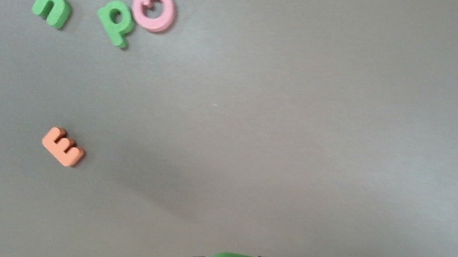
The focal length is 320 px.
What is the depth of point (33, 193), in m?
0.285
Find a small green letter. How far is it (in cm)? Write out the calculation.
Position in the image: (117, 30)
Edge pixels: (106, 30), (132, 17)
Size in pixels = √((132 - 106)² + (30 - 17)²) = 29 px
True size ≈ 2.3 cm
Distance from the camera = focal length · true size / size in pixels = 320 · 2.3 / 29 = 25.4 cm
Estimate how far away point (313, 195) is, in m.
0.267
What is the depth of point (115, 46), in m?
0.262
